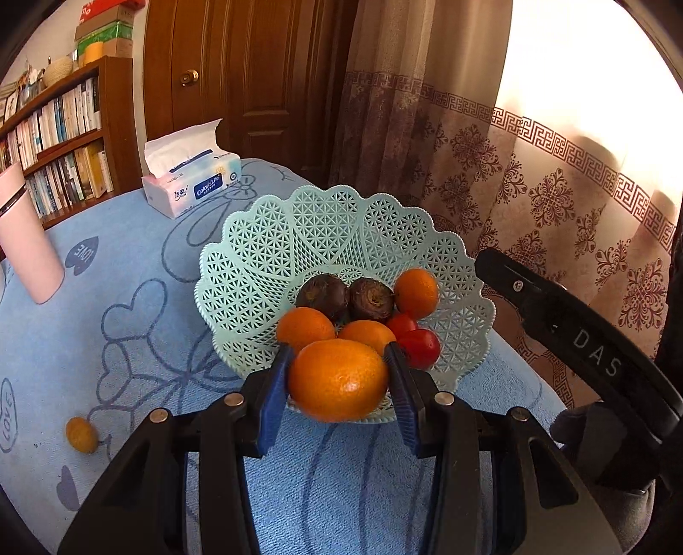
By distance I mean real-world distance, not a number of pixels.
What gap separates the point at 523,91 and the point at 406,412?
62.5cm

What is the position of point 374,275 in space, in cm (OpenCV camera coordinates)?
(3.4, -0.6, 25.0)

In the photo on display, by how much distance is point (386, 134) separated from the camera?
0.670 metres

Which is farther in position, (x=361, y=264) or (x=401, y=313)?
(x=361, y=264)

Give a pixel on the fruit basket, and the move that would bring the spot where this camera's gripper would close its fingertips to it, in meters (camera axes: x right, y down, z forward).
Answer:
[239,273], offset (-0.078, -0.041, 0.066)

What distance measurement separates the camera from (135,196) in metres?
0.312

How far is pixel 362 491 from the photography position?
0.119 meters

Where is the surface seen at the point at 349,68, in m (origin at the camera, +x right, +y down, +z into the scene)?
(0.035, -0.720, 0.675)

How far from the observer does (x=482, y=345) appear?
0.146 metres

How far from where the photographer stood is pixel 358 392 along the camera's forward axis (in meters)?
0.092

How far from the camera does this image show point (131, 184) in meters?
0.731

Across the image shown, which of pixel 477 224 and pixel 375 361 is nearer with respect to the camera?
pixel 375 361

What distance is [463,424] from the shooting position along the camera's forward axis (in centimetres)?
6.0

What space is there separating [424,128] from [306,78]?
0.525 meters

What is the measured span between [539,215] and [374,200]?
46.1 cm

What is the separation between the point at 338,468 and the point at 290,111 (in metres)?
1.121

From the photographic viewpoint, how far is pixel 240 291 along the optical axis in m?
0.190
